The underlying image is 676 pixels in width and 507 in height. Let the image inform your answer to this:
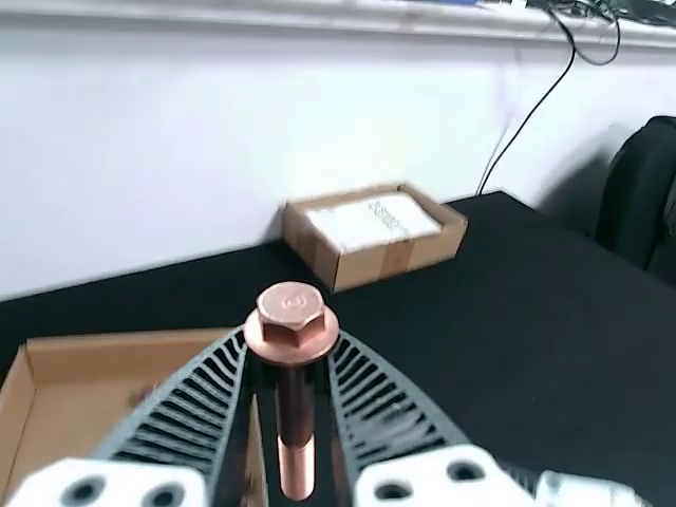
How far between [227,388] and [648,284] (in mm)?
699

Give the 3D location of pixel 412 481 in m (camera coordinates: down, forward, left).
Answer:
(0.036, 0.075, -0.012)

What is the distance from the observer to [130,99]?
0.444 m

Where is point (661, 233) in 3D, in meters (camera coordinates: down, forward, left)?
(-0.034, 0.875, -0.593)

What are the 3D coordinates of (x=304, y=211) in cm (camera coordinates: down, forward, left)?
(-5.0, 59.0, 4.1)

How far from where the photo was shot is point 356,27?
1.664 ft

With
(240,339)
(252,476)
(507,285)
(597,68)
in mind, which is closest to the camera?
(240,339)

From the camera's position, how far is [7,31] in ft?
1.208

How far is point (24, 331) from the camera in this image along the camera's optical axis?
17.61 inches

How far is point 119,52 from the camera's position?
41.9cm

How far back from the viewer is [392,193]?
2.208 feet

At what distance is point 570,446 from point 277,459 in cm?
24.9

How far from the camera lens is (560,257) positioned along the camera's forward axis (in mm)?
676

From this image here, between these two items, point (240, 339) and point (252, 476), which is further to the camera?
point (252, 476)

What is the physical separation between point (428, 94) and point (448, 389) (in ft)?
1.260

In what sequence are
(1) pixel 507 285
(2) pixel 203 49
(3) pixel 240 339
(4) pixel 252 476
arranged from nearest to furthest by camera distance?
(3) pixel 240 339 → (4) pixel 252 476 → (2) pixel 203 49 → (1) pixel 507 285

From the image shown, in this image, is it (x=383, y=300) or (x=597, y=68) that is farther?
(x=597, y=68)

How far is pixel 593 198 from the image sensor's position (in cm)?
101.0

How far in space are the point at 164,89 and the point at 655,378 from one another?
570 millimetres

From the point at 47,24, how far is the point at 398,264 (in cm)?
41.3

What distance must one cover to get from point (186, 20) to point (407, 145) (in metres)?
0.332

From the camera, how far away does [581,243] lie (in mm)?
718
